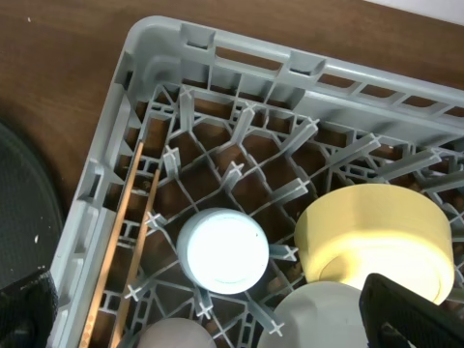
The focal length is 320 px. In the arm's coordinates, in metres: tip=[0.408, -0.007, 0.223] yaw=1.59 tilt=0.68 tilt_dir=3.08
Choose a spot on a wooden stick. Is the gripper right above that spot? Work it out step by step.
Wooden stick: pixel (138, 244)
Going straight down, the gripper lands at: (192, 269)
Offset right in the picture ≈ -0.049 m
Offset up in the picture ≈ 0.019 m
Picture right, in the arm's axes = (cos(yaw), sin(yaw)) = (cos(1.59), sin(1.59)) = (-0.019, 1.000)
Picture up, in the arm's axes = (-sin(yaw), cos(yaw)) = (-1.000, -0.019)
Move = offset right × picture right + offset up × picture up = -0.049 × (-0.019, 1.000) + 0.019 × (-1.000, -0.019) = (-0.018, -0.049) m
New position = tip + move = (0.408, -0.007) + (-0.018, -0.049) = (0.390, -0.056) m
Distance to move = √((-0.018)² + (-0.049)²) = 0.052 m
Lined up (within 0.02 m)? 0.052 ≥ 0.02, so no
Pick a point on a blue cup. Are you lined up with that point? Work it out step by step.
Blue cup: pixel (222, 252)
Going straight down, the gripper lands at: (192, 269)
Offset right in the picture ≈ 0.020 m
Offset up in the picture ≈ 0.012 m
Picture right, in the arm's axes = (cos(yaw), sin(yaw)) = (cos(1.59), sin(1.59)) = (-0.019, 1.000)
Picture up, in the arm's axes = (-sin(yaw), cos(yaw)) = (-1.000, -0.019)
Move = offset right × picture right + offset up × picture up = 0.020 × (-0.019, 1.000) + 0.012 × (-1.000, -0.019) = (-0.012, 0.020) m
New position = tip + move = (0.408, -0.007) + (-0.012, 0.020) = (0.396, 0.013) m
Distance to move = √((-0.012)² + 0.020²) = 0.023 m
Lined up (within 0.02 m)? 0.023 ≥ 0.02, so no
